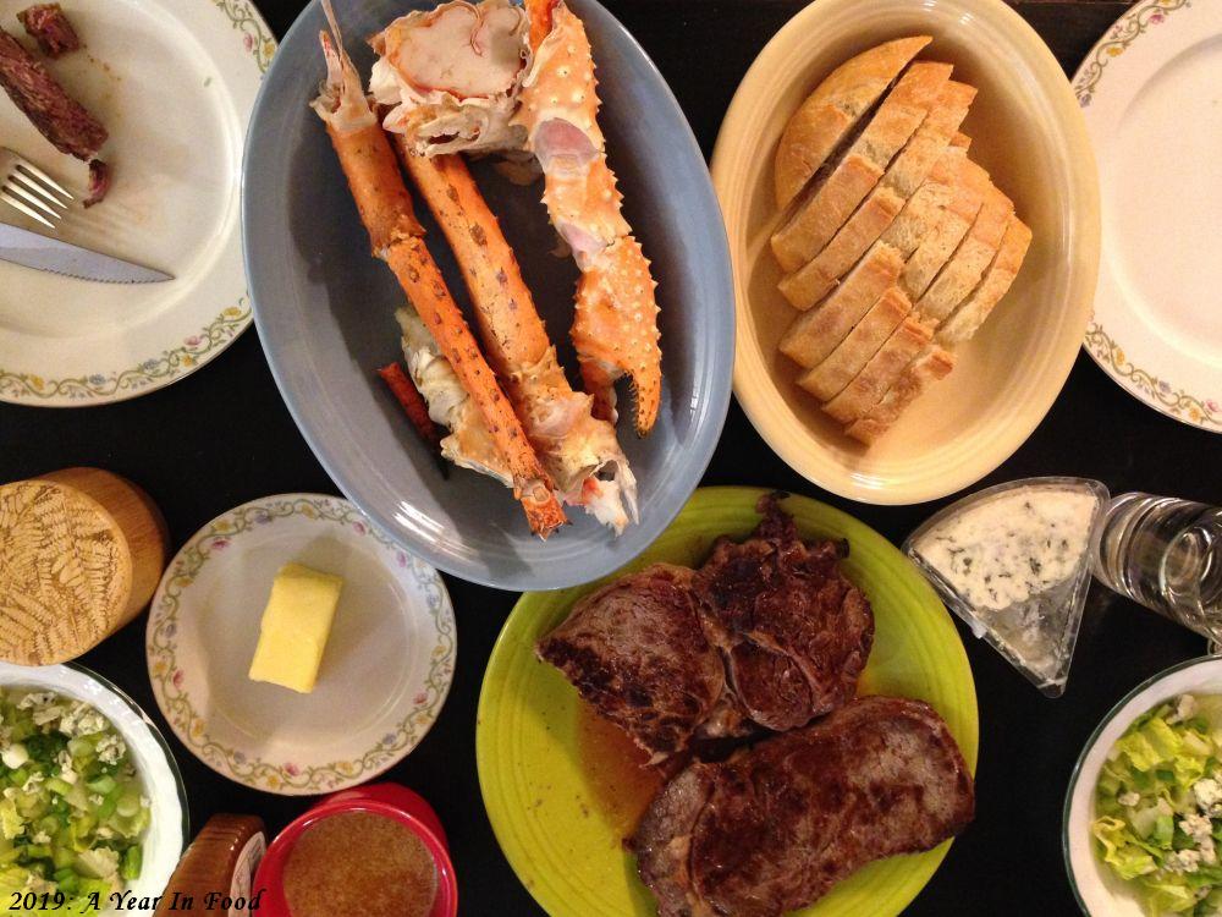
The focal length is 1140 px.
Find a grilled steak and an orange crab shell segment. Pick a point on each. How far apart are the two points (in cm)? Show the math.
Grilled steak: at (719, 633), depth: about 61.8 cm
Orange crab shell segment: at (620, 329), depth: about 51.0 cm
Difference in the image plane: about 16.2 cm
Depth difference = 61.8 - 51.0 = 10.8 cm
Distance = sqrt(difference in the image plane^2 + depth difference^2) = sqrt(16.2^2 + 10.8^2) = 19.5 cm
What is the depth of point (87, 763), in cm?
62.0
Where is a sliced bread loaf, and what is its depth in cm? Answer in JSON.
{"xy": [884, 198], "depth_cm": 55.1}
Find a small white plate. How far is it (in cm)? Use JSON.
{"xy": [356, 658], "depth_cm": 63.5}
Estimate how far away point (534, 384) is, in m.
0.522
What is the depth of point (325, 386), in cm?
53.8
